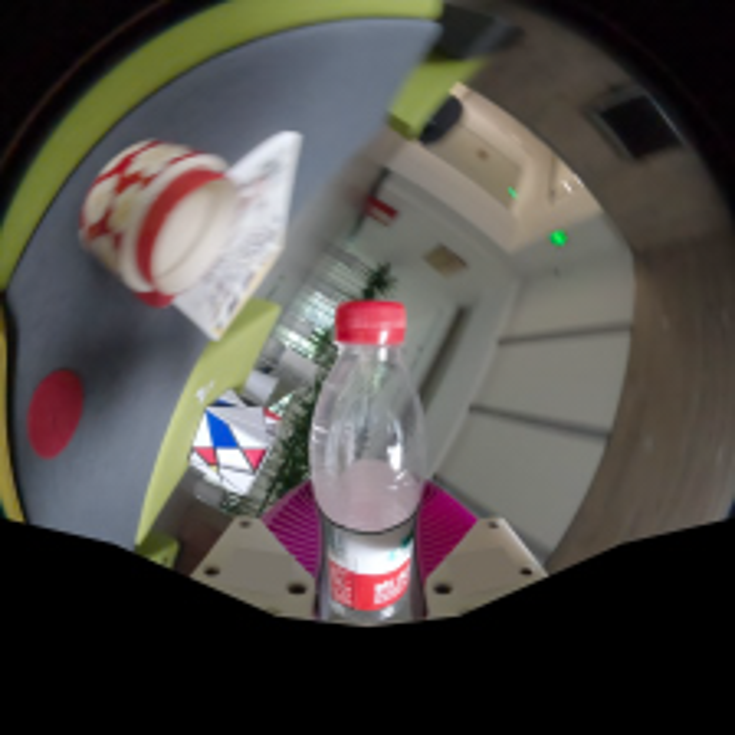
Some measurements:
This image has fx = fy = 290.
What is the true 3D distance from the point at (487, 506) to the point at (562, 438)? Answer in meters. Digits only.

1.18

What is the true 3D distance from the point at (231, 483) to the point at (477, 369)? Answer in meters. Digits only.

4.39

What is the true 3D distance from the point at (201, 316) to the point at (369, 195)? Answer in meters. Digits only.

4.99

